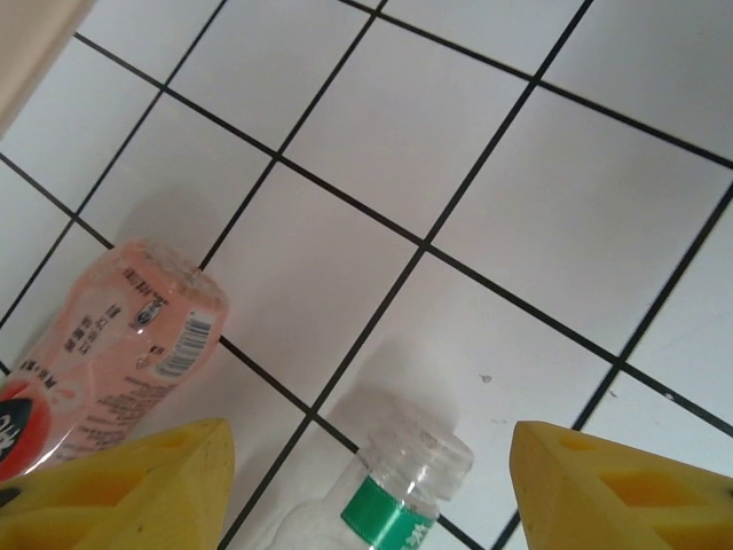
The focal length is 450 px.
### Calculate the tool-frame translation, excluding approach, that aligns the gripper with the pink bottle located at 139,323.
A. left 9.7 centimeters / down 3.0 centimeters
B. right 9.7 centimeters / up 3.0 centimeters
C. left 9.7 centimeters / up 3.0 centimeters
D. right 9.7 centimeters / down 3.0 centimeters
A

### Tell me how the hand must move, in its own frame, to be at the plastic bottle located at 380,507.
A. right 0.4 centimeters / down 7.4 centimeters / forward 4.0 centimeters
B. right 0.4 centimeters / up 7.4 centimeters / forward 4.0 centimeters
A

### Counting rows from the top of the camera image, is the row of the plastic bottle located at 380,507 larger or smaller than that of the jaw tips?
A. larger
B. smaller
A

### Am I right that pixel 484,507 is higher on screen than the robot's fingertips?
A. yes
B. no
B

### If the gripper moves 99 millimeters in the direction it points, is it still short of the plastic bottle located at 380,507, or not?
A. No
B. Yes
A

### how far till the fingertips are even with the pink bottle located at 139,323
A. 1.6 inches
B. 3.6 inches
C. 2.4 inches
B

